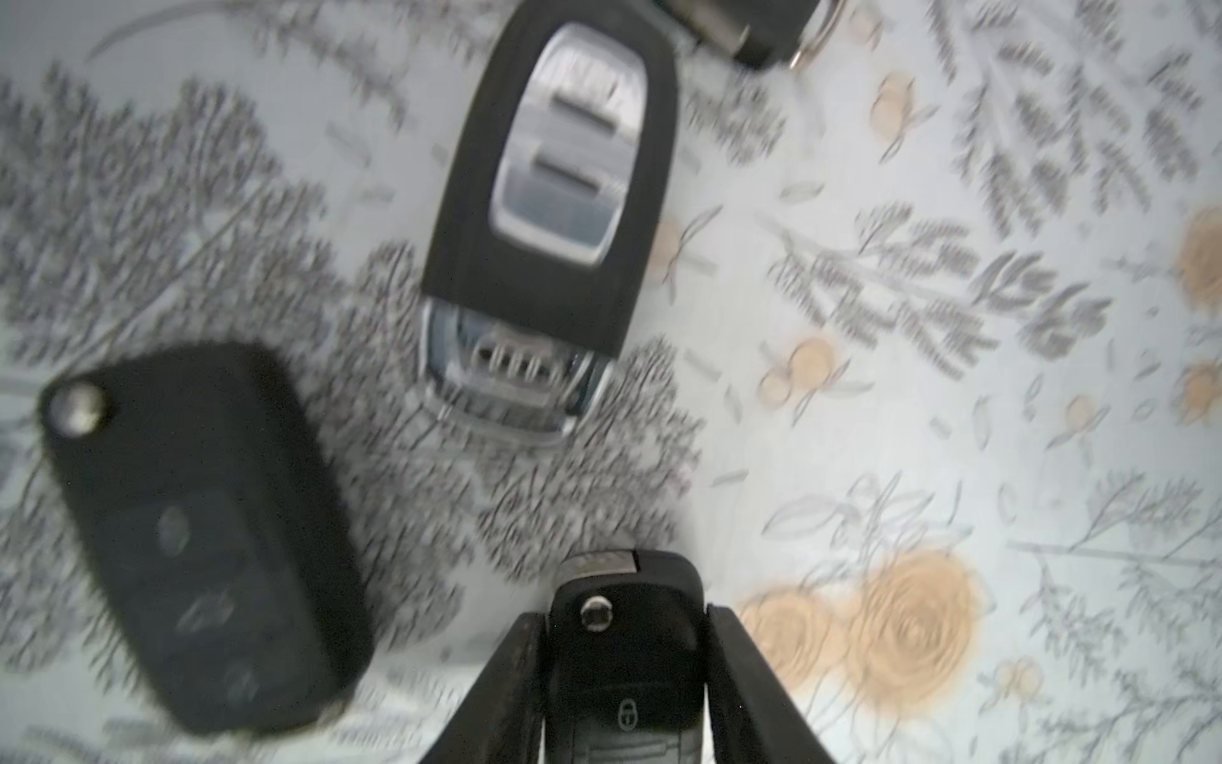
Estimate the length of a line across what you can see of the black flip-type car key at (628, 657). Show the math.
Physical size ≈ 2.9 cm
Opposite edges: (550, 657), (703, 657)
Size in pixels = 703 - 550 = 153 px
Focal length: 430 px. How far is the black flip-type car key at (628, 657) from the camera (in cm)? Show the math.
Depth = focal length × physical size / size in pixels = 430 × 2.9 / 153 = 8.2 cm
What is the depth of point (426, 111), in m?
0.084
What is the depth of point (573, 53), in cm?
7.6
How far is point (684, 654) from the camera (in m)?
0.083
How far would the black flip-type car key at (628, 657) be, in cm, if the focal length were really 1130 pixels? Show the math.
Depth = focal length × physical size / size in pixels = 1130 × 2.9 / 153 = 21.4 cm
